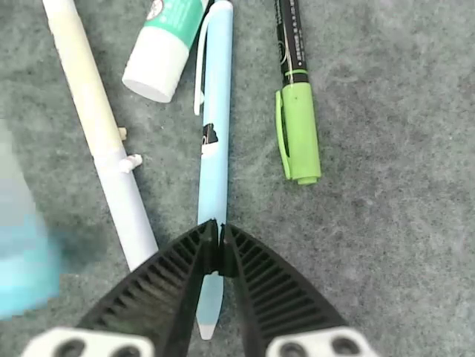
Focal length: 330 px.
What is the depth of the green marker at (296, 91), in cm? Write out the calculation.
True size ≈ 1.5 cm
Endpoints: (275, 94), (311, 90)
Apparent size = sqrt((311 - 275)^2 + (94 - 90)^2) = 36 px
Depth = focal length * true size / apparent size = 330 * 1.5 / 36 = 13.8 cm
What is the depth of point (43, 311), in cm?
12.8
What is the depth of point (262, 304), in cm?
8.8
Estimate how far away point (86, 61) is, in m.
0.129
